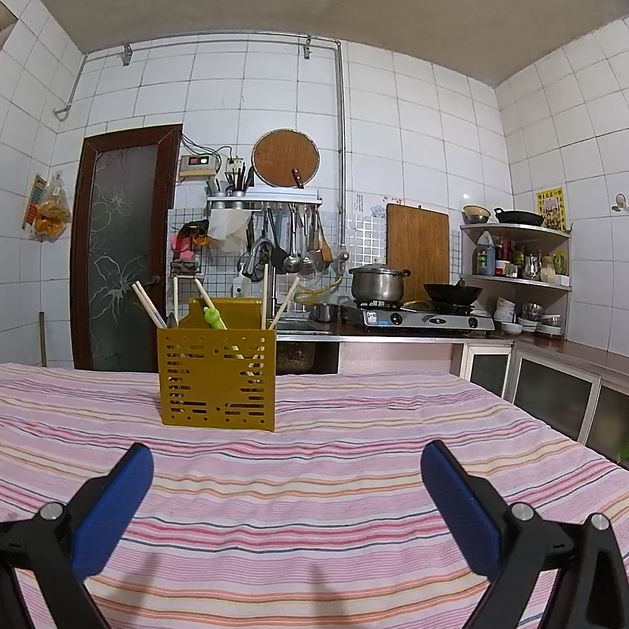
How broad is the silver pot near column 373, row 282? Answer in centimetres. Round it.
23cm
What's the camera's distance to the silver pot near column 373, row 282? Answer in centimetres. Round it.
138cm
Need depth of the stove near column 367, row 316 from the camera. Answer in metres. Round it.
1.29m
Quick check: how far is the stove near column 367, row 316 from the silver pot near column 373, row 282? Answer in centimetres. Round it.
19cm
